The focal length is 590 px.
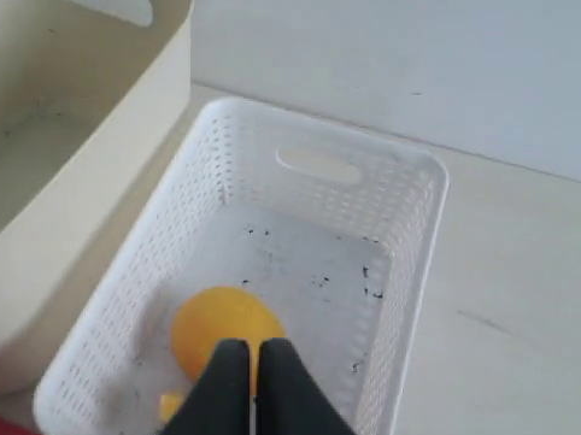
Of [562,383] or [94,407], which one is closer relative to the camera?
[94,407]

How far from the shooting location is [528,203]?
1.455ft

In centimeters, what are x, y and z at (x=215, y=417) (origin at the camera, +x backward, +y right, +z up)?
(-8.5, -1.1, -2.9)

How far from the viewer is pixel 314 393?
0.308 feet

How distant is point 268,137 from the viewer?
0.37 m

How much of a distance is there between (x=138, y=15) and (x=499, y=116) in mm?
263

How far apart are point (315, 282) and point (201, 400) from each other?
0.978 ft

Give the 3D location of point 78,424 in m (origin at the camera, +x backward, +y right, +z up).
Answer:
(-0.282, -0.102, -0.100)

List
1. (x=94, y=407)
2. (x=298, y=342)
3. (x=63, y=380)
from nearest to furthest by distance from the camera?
(x=63, y=380)
(x=94, y=407)
(x=298, y=342)

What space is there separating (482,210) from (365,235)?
0.09 meters

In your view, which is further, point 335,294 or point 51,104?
point 51,104

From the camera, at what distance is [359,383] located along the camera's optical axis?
349 millimetres

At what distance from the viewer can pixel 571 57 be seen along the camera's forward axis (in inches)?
14.97

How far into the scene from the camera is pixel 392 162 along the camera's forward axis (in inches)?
13.79

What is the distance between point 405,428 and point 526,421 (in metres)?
0.07

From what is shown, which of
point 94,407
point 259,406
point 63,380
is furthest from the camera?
point 94,407

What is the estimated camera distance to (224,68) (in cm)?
46.9

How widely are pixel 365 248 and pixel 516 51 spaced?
15.6 centimetres

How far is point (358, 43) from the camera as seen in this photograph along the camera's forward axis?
418mm

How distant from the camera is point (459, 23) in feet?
1.26

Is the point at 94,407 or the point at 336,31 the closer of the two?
the point at 94,407

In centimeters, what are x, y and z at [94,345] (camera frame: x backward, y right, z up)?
(-28.1, -9.4, -6.1)

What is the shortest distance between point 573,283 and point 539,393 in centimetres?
8.5
